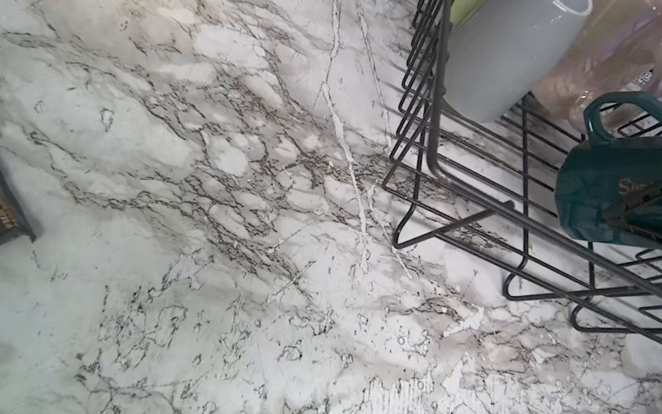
From this vantage point, how far off is the pale pink mug at column 622, row 32? Give it in inches.
Answer:
13.7 inches
Looking at this photo, is point column 340, row 222 or point column 113, row 360 farther from where the picture was taken?
Answer:
point column 340, row 222
Which is farther from the spot the photo was taken from, point column 224, row 285 or the dark teal mug at column 622, row 180?
Answer:
the dark teal mug at column 622, row 180
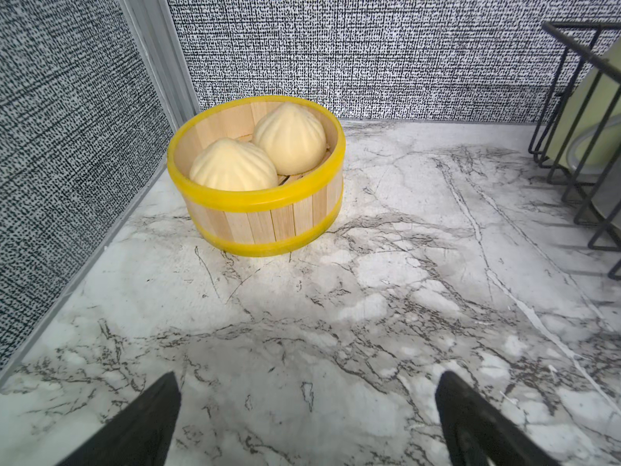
From this vantage point, how far off is the steamer basket at column 261, row 224? Give it in inches.
Answer:
8.0 inches
Looking at this photo, is point column 473, row 307 or point column 232, row 394 farther from where the picture was taken?
Answer:
point column 473, row 307
Which is farther from the spot the photo was taken from, point column 505, row 308 or point column 153, row 40?
Answer:
point column 153, row 40
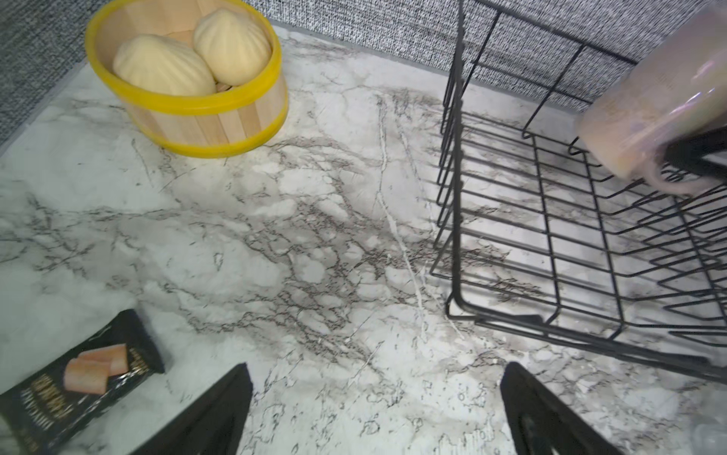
From this vantage point, how far off is the dark packet at column 78, row 378? Give it in inches.
Answer:
6.3 inches
Looking at this photo, is point column 171, row 261 or point column 297, row 61 farther from where the picture was taken?
Answer:
point column 297, row 61
Which is farther from the spot the photo was taken from, point column 587, row 417 or point column 442, row 96?
Answer:
point column 442, row 96
